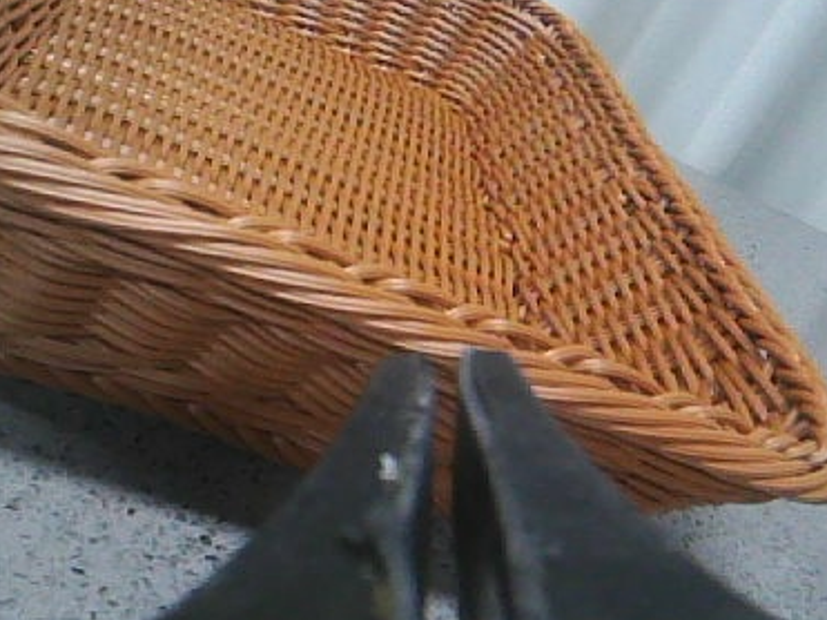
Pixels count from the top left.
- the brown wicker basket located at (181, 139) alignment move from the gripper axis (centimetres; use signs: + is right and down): [-7.4, 3.4]
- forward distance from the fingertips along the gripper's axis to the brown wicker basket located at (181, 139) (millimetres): 213
